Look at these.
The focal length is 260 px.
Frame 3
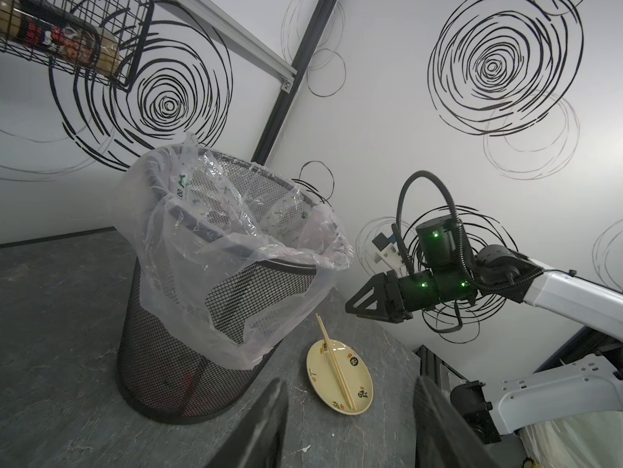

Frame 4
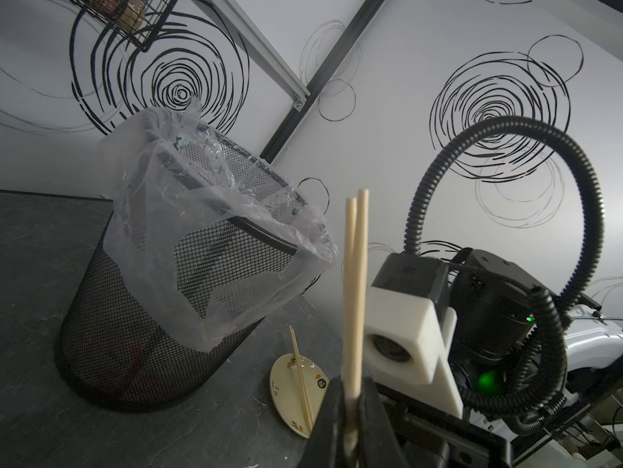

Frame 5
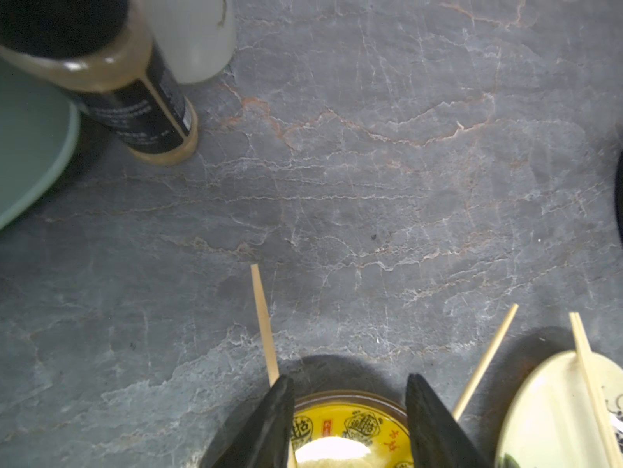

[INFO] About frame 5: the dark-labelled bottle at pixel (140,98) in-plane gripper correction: left by 7.4 cm, up by 8.7 cm
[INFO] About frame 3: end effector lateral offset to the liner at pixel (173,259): left by 13.7 cm
